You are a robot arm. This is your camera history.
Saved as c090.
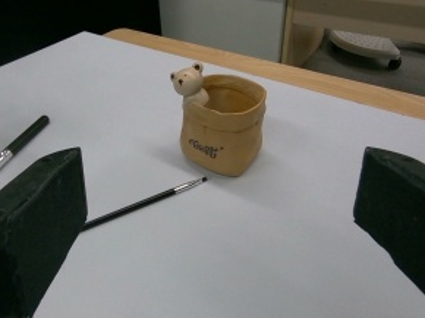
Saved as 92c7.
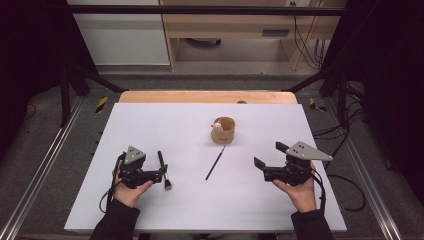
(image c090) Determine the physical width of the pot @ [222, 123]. 74 millimeters.
